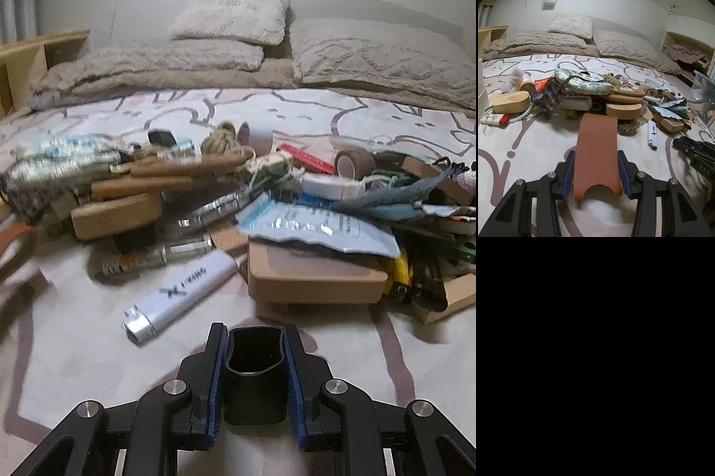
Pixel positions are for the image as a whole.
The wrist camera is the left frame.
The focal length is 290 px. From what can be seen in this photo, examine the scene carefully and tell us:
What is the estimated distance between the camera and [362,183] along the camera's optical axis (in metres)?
0.236

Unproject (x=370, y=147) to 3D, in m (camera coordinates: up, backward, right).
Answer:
(0.134, -0.373, 0.190)

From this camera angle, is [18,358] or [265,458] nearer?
[265,458]

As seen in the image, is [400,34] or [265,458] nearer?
[265,458]

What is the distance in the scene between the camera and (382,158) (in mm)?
257

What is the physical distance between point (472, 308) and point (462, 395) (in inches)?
2.68

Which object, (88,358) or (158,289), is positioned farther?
(158,289)

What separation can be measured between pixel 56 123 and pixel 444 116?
101.2cm

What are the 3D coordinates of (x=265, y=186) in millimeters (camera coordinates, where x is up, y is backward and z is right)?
(43, -237, 22)

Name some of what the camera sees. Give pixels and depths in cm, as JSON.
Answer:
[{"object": "small black cup", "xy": [254, 382], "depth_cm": 9.1}]

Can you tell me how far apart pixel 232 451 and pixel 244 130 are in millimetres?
309

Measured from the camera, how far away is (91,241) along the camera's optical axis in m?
0.218

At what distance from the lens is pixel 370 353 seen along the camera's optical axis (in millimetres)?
128

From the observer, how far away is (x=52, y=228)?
0.753 feet

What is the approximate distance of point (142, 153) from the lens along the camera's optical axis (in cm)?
26.2

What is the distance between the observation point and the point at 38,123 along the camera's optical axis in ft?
2.162

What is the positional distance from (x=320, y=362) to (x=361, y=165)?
0.712 feet

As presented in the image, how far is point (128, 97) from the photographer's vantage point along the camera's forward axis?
0.688 metres
